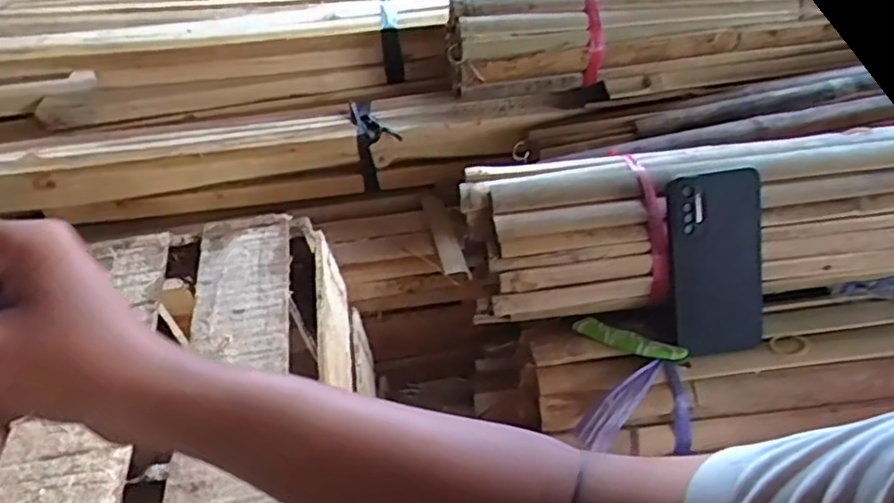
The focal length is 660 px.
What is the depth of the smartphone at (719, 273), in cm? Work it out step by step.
Edge pixels: (709, 172), (721, 353)
True size parallel to the image plane ≈ 16.0 cm
Size in the image = √((721 - 709)² + (353 - 172)²) = 181 px
Distance = focal length · true size / size in the image = 660 · 16.0 / 181 = 58.3 cm
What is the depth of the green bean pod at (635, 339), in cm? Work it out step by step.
Edge pixels: (573, 323), (685, 360)
True size parallel to the image plane ≈ 10.5 cm
Size in the image = √((685 - 573)² + (360 - 323)²) = 118 px
Distance = focal length · true size / size in the image = 660 · 10.5 / 118 = 58.7 cm
